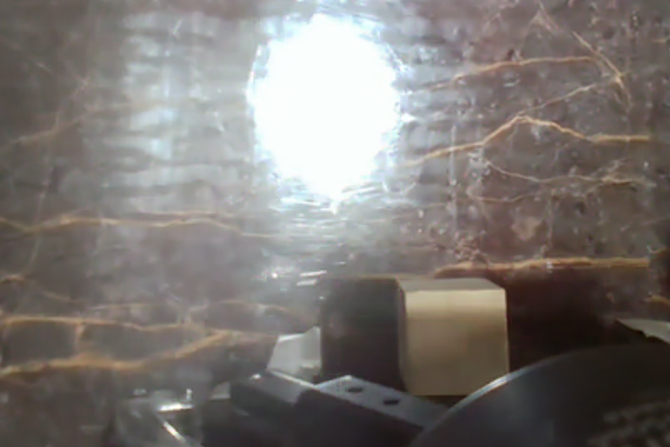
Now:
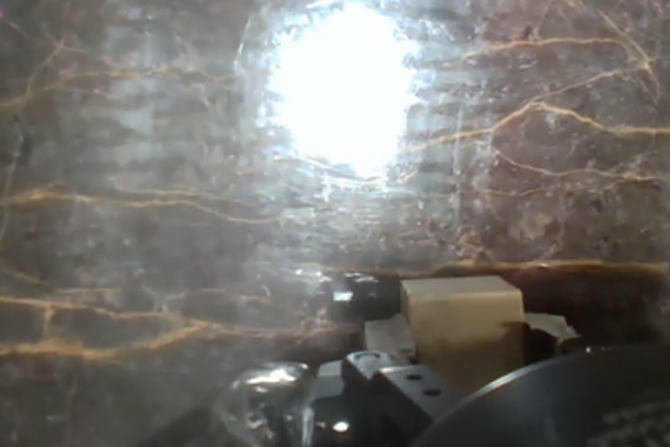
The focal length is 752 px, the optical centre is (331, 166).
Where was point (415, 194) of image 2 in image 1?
[416, 204]
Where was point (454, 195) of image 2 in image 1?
[451, 204]
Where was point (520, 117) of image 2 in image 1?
[508, 130]
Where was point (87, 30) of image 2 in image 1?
[110, 67]
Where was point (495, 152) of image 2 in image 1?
[486, 163]
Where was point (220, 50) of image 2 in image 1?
[233, 81]
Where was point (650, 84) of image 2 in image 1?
[622, 96]
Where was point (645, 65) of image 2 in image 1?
[617, 79]
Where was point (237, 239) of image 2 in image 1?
[253, 252]
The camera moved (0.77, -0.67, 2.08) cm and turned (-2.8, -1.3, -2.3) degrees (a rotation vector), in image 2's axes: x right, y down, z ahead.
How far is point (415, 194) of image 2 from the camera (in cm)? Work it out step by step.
Match in image 1: (416, 204)
Lens distortion: small
With the camera's turn undone = (416, 204) rotated by (2.8, 1.3, 2.3) degrees = (432, 171)
Shift in y = 171 - 194 = -23 px
Pixels from centre = 171 - 166 = 5 px
Depth = (focal length * move down - pixels from centre * move ahead) / shift = (752 * (-0.67) - 5 * 2.08) / (-23) = (-503.84 - 10.4) / (-23) = -514.24 / (-23) = 22.4 cm
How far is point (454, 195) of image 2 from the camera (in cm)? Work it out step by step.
Match in image 1: (451, 204)
Lens distortion: small
With the camera's turn undone = (451, 204) rotated by (2.8, 1.3, 2.3) degrees = (467, 172)
Shift in y = 172 - 195 = -23 px
Pixels from centre = 172 - 166 = 6 px
Depth = (focal length * move down - pixels from centre * move ahead) / shift = (752 * (-0.67) - 6 * 2.08) / (-23) = (-503.84 - 12.48) / (-23) = -516.32 / (-23) = 22.4 cm
